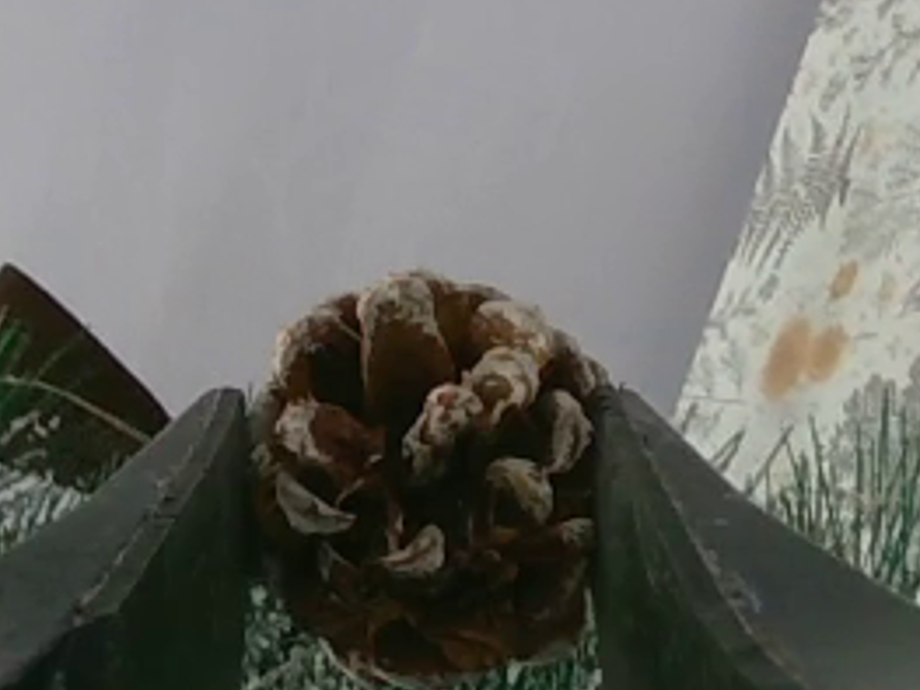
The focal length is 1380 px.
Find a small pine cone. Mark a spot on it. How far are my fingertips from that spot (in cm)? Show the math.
Where the fingertips would meet: at (413, 428), depth ≈ 14.9 cm
Small pine cone: at (421, 411), depth ≈ 13.6 cm
Ahead = object depth − fingertip depth = 13.6 − 14.9 = -1.3 cm
Right of the fingertips ≈ 0.1 cm
Down from the fingertips ≈ -0.3 cm
Straight-line distance = √(ahead² + right² + down²) = √((-1.3)² + 0.1² + (-0.3)²) = 1.3 cm
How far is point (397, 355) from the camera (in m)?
0.14
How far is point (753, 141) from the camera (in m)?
0.92
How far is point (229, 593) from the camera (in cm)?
8.9
